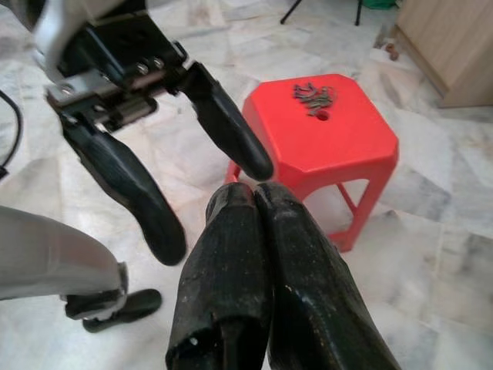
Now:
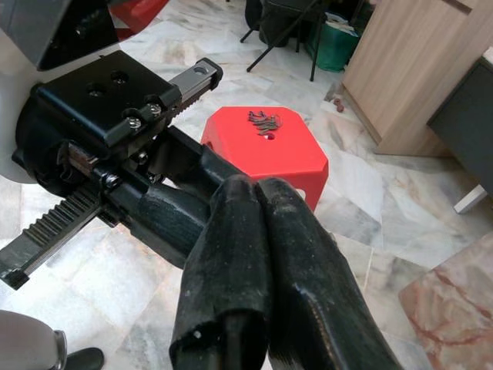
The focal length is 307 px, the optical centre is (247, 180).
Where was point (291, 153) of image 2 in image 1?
[351, 136]
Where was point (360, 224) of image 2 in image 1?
[425, 197]
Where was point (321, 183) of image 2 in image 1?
[390, 168]
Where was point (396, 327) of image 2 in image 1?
[477, 318]
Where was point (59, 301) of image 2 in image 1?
hidden
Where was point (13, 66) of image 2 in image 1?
moved
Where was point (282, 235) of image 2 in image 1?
on the gripper
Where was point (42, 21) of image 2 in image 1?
out of view
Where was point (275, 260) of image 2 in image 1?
on the gripper
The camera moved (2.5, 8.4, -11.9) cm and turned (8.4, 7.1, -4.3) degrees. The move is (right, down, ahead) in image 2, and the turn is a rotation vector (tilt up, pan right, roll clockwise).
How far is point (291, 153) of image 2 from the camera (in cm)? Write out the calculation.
Match in image 1: (351, 136)
Lens distortion: small
Without the rotation = (351, 136) rotated by (-8.4, -7.1, 4.3) degrees = (311, 188)
Disparity in y = 188 - 153 = 35 px
Pixels from centre = 188 - 180 = 8 px
Depth = (focal length · move down - pixels from centre · move ahead) / disparity = (307 · 8.4 - 8 · (-11.9)) / 35 = (2578.8 - (-95.2)) / 35 = 2674 / 35 = 76.4 cm
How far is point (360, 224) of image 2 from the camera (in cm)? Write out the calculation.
Match in image 1: (425, 197)
Lens distortion: small
Without the rotation = (425, 197) rotated by (-8.4, -7.1, 4.3) degrees = (377, 252)
Disparity in y = 252 - 224 = 28 px
Pixels from centre = 252 - 180 = 72 px
Depth = (focal length · move down - pixels from centre · move ahead) / disparity = (307 · 8.4 - 72 · (-11.9)) / 28 = (2578.8 - (-856.8)) / 28 = 3435.6 / 28 = 122.7 cm
